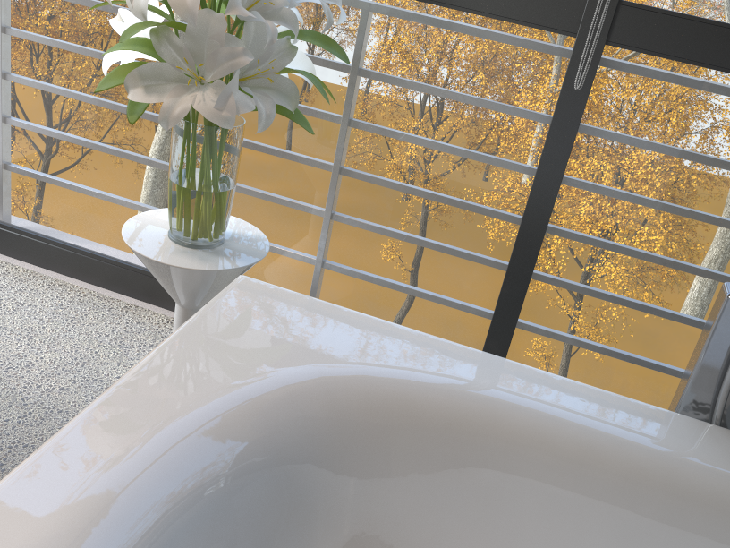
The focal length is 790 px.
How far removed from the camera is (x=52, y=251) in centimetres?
236

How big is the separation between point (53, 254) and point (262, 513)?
1516 mm

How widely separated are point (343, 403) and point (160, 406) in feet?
0.93

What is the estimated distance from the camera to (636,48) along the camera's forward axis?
1.71m

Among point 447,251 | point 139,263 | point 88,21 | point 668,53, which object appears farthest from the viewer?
point 88,21

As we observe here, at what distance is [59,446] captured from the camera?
978 millimetres

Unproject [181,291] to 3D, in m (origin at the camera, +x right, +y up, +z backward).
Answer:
(-0.38, -0.04, -1.63)

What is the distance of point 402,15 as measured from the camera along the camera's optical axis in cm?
521

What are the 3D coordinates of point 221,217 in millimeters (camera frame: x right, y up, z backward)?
(-290, 115, -1600)

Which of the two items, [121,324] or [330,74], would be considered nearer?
[121,324]

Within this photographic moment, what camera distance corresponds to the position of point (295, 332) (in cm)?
134

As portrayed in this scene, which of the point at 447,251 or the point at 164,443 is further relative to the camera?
the point at 447,251

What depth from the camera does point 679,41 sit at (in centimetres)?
167

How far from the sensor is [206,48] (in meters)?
1.37

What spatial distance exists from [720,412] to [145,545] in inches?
37.8

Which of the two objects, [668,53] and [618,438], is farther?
[668,53]

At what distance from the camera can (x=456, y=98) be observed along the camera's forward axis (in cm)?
519

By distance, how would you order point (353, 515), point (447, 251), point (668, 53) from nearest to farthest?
1. point (353, 515)
2. point (668, 53)
3. point (447, 251)

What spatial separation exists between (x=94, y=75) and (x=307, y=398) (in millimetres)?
36255

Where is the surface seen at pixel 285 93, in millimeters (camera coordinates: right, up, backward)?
(-147, 333, -1467)

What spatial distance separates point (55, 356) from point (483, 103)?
3.73 meters

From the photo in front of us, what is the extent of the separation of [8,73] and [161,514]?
6.27 m

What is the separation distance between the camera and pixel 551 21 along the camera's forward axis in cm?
173
